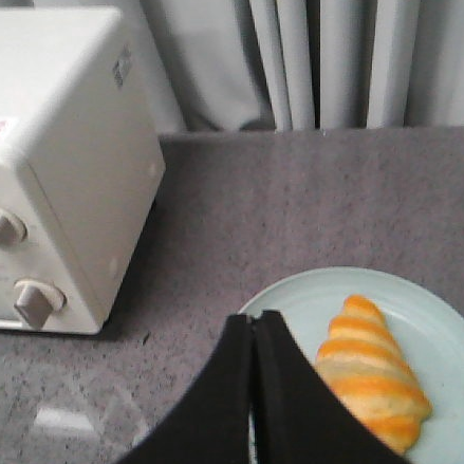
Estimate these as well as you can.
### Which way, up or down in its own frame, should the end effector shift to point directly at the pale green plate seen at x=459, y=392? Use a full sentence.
In the tool frame, pointing straight at the pale green plate seen at x=459, y=392 requires the gripper to move down.

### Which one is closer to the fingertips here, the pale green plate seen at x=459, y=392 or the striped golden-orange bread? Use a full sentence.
For the pale green plate versus the striped golden-orange bread, the item nearer the tool tip is the striped golden-orange bread.

